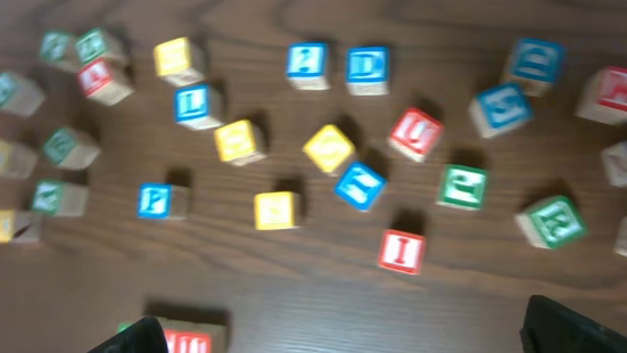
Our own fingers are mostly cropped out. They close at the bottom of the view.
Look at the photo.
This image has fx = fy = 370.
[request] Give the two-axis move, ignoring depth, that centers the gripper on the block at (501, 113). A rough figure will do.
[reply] 5 in right / 1 in up
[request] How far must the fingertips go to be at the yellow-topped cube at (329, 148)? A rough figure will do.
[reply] 9 in
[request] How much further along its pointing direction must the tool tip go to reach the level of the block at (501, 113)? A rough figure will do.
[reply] 8 in
